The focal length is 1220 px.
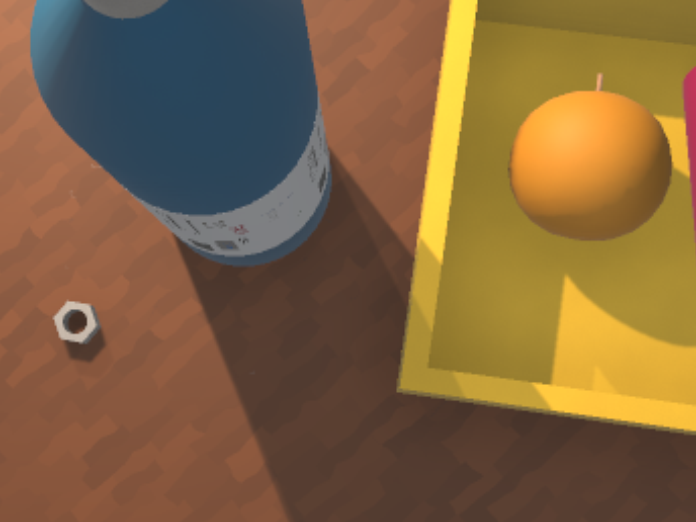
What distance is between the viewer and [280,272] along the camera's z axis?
0.61 m

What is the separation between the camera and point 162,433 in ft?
1.97

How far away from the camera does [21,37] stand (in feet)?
2.06

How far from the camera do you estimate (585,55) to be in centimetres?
61.6

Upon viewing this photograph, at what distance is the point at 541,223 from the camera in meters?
0.57

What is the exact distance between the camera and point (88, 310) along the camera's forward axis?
59.7 centimetres

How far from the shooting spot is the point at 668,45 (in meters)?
0.62

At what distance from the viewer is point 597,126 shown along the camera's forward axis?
53.9 cm

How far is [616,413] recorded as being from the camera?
0.52 m
